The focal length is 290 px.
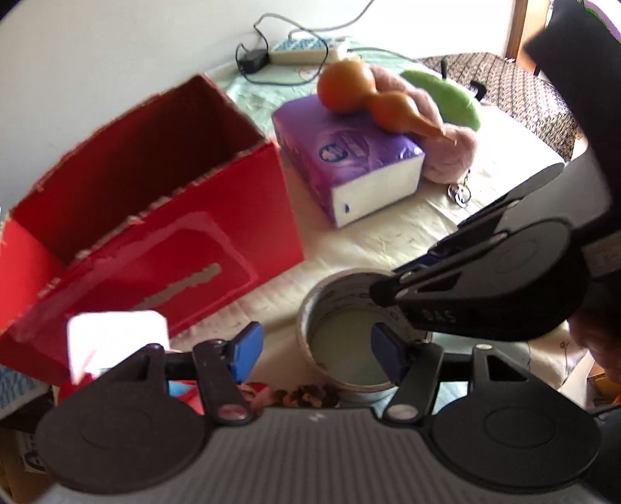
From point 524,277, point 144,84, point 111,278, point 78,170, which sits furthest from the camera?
point 144,84

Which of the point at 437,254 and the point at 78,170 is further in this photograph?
the point at 78,170

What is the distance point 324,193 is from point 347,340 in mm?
123

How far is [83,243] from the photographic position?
28.1cm

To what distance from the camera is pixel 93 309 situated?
0.485ft

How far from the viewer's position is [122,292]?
0.156 m

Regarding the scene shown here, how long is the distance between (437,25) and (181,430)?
3.652ft

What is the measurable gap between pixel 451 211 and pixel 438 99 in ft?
0.467

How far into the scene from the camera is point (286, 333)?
0.220 m

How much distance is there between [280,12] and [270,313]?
2.151 ft

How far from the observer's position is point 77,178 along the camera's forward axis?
22.4cm

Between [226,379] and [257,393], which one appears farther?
[257,393]

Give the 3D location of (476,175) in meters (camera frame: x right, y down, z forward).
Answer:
(0.185, -0.098, 0.296)

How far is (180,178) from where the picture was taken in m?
0.313

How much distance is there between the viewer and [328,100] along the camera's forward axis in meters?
0.239

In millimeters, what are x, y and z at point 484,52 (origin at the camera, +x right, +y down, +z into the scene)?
(709, -885, 849)

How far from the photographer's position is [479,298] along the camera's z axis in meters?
0.074

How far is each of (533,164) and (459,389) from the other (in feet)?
1.058

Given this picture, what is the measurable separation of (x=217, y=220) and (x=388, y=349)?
0.121 meters

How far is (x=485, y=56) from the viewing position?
0.821 meters

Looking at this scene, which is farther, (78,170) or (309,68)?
(309,68)

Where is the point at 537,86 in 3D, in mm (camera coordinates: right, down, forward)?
(824, -651, 705)

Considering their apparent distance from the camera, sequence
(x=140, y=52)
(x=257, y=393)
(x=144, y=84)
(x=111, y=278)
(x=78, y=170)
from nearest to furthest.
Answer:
(x=111, y=278) → (x=257, y=393) → (x=78, y=170) → (x=140, y=52) → (x=144, y=84)
